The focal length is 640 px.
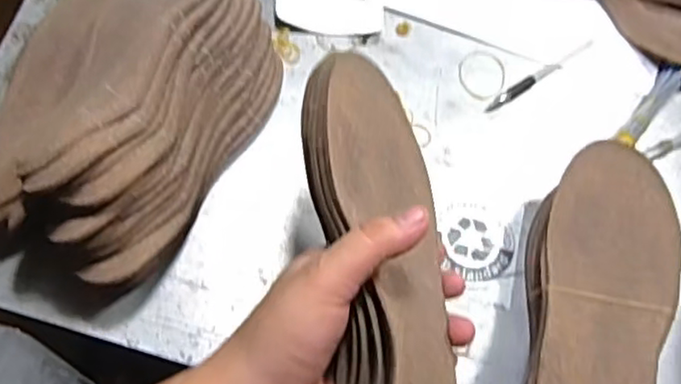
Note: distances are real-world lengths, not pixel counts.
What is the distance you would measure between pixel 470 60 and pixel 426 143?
0.098m

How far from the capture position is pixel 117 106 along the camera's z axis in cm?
41.8

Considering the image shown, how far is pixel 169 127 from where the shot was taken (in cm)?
45.2

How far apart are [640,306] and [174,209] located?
1.108 ft

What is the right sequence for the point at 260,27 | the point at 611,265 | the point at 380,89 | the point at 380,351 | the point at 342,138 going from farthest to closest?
the point at 260,27 → the point at 611,265 → the point at 380,89 → the point at 342,138 → the point at 380,351

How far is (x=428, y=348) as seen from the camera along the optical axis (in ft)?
1.232

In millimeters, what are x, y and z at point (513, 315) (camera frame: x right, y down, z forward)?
(135, 98, 522)

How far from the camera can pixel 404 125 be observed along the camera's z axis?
43.5 centimetres

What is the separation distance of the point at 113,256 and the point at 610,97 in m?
0.455

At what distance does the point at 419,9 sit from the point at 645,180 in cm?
25.3

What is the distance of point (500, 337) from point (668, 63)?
11.90 inches

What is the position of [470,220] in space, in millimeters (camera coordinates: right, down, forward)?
(106, 24, 548)

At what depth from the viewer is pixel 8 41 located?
0.563m

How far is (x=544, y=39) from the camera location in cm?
63.2

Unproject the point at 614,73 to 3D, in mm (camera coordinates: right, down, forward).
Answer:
(248, -108, 623)

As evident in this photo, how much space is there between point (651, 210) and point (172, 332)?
373mm

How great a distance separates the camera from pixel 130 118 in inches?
16.71

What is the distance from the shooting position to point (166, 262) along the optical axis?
1.640ft

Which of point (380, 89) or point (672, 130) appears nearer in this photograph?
point (380, 89)

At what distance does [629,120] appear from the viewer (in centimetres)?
59.8

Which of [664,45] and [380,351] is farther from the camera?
[664,45]

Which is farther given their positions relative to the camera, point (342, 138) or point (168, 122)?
point (168, 122)

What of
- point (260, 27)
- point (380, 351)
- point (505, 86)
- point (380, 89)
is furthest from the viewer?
point (505, 86)
